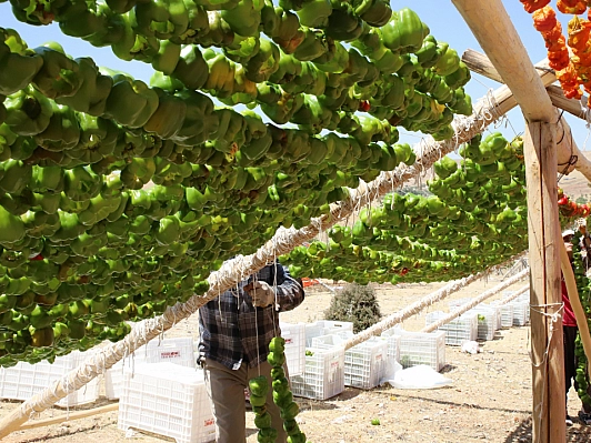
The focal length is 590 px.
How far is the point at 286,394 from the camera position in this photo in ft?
12.3

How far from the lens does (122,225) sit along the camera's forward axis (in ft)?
7.05

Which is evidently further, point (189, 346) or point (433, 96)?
point (189, 346)

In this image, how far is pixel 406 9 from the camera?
170cm

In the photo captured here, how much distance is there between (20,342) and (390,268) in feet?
12.6

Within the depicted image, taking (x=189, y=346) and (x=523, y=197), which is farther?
(x=189, y=346)

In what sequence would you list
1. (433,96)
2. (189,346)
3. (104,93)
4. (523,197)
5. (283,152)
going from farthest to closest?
1. (189,346)
2. (523,197)
3. (433,96)
4. (283,152)
5. (104,93)

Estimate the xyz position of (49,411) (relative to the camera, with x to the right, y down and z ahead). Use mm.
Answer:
(-3327, 2576, 8152)

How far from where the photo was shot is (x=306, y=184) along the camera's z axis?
257 centimetres

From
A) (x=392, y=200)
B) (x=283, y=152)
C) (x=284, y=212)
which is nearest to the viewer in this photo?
(x=283, y=152)

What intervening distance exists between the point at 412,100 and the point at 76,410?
24.4 feet

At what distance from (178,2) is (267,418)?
3.05 m

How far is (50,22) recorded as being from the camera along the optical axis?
1.15 meters

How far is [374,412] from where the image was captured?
8.16 m

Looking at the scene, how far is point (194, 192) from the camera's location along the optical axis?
2.19m

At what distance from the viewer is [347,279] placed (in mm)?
6598

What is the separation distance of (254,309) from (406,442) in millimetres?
3499

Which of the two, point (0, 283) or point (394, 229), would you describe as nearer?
point (0, 283)

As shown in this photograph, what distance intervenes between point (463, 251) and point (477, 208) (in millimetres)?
1717

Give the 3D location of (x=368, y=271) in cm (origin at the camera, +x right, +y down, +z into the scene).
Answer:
(77, 53, 618)

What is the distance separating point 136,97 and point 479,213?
411cm

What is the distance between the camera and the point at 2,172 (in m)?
1.46

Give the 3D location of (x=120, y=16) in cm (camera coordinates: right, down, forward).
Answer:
(-35, -42, 121)
